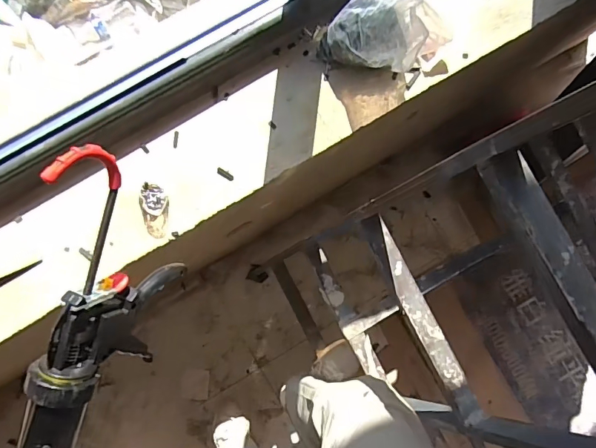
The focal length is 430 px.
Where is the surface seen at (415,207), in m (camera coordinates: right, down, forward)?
(0.428, -0.061, 1.569)

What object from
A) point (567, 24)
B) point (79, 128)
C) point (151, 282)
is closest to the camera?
point (151, 282)

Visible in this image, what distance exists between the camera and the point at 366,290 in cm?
158.8

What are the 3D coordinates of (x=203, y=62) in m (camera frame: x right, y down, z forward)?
(-0.172, -0.293, 0.783)

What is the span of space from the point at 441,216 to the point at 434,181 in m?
0.14

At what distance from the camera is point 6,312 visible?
2.556ft

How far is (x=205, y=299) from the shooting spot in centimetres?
156.4

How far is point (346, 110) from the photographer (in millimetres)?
822

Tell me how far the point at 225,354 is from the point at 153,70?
3.502ft

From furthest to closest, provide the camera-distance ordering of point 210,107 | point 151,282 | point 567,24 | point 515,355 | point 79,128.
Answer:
point 515,355, point 567,24, point 210,107, point 79,128, point 151,282

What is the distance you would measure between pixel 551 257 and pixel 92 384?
17.95 inches

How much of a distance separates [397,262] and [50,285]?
2.063 feet

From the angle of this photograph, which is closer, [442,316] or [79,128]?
[79,128]

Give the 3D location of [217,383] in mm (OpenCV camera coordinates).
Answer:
(-281, 559, 1508)

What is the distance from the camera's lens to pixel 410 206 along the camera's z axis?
5.146 feet

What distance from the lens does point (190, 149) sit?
812mm

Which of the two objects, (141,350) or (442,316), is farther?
(442,316)

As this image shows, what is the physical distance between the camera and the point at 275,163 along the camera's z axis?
0.82 m

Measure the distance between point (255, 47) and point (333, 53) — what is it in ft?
0.47

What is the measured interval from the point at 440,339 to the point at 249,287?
38.44 inches

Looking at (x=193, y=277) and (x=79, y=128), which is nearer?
(x=79, y=128)

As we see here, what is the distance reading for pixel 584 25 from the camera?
1407 millimetres

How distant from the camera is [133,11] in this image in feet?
5.22
